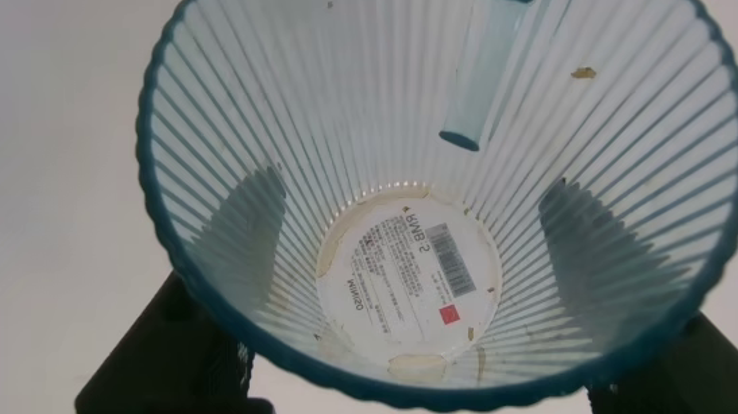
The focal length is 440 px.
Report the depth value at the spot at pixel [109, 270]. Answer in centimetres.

Approximately 28.1 centimetres.

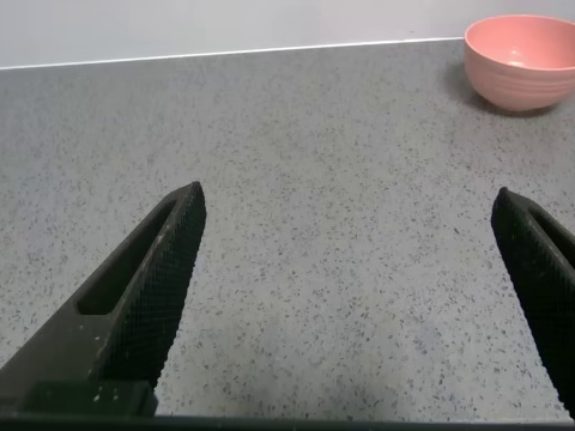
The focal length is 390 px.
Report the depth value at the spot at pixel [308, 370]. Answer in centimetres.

Approximately 25.2 centimetres.

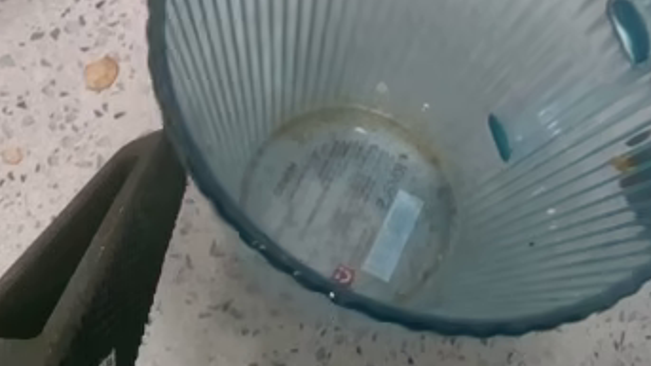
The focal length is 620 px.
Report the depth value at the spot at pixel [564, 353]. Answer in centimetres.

Approximately 18.1 centimetres.

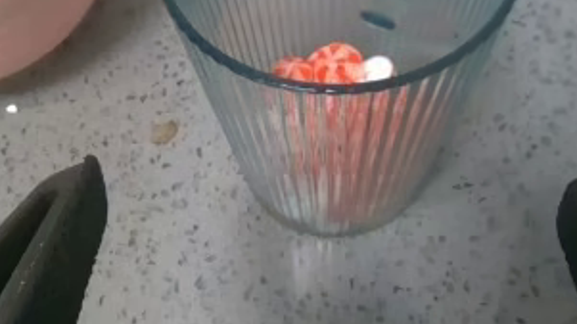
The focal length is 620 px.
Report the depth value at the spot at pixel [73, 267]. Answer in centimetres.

Approximately 10.3 centimetres.

